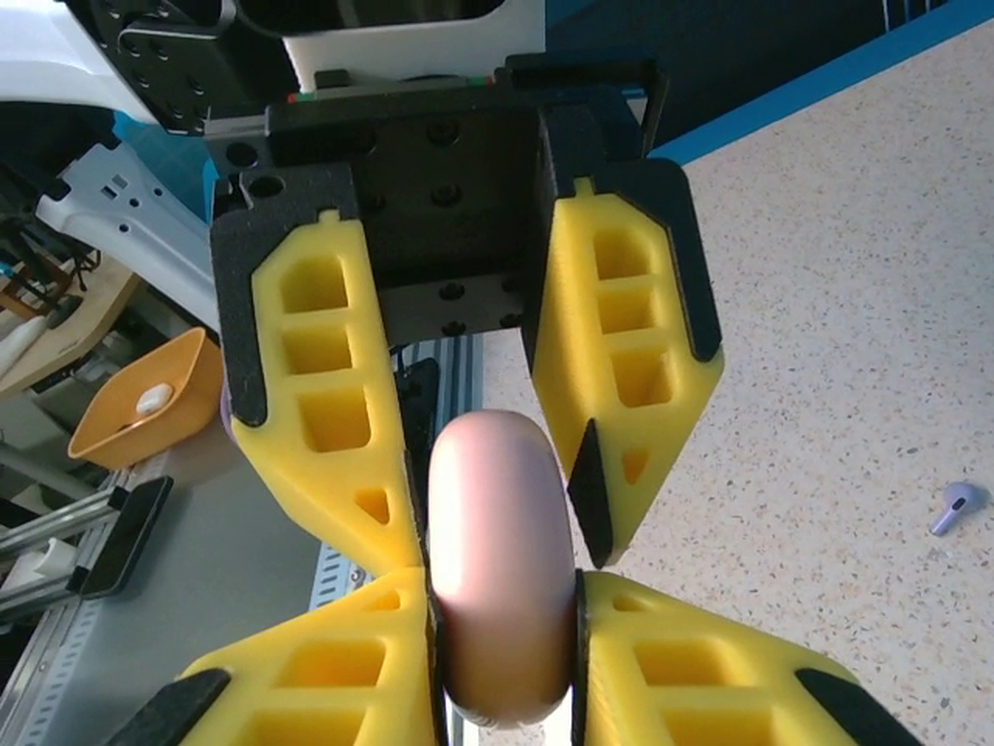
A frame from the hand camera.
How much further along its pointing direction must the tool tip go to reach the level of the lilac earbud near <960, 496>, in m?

Looks like 0.192 m.

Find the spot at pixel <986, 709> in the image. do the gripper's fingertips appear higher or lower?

In the image, the gripper's fingertips appear higher than the spot at pixel <986, 709>.

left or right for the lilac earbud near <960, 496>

The answer is right.

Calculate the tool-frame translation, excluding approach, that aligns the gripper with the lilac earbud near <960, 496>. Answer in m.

Move 0.242 m to the right and 0.125 m down.

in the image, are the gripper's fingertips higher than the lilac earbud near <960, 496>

No.

